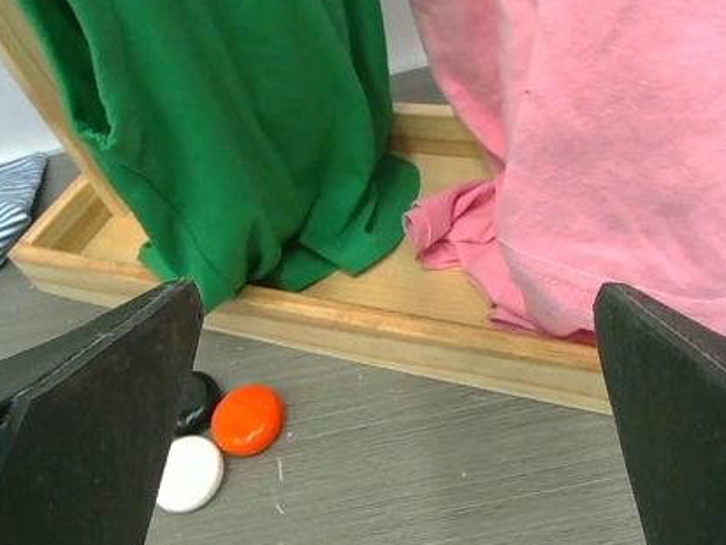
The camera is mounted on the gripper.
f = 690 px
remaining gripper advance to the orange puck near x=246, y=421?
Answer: 10.8 cm.
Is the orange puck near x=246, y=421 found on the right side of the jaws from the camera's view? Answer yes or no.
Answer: No.
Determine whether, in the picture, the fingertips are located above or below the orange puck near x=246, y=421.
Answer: Above.
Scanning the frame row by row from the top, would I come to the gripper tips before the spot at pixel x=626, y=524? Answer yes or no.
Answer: Yes.
